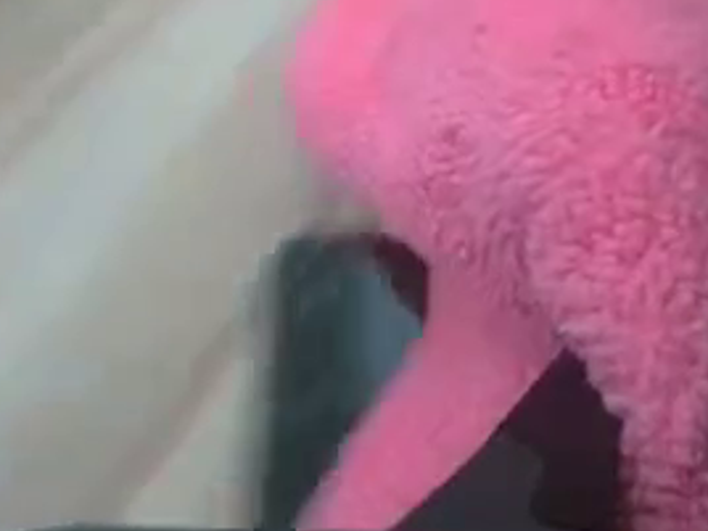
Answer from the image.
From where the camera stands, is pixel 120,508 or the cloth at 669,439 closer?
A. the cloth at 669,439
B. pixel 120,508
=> A
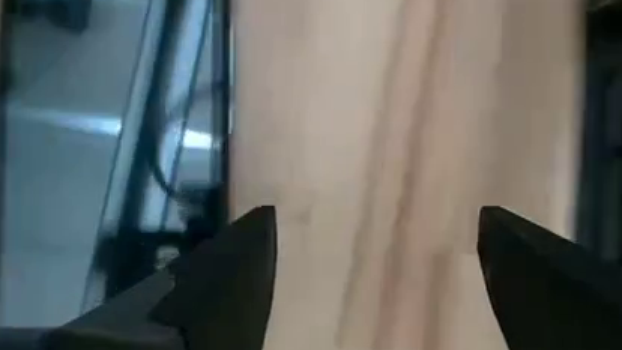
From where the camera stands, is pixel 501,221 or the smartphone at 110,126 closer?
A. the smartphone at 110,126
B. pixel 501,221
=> B
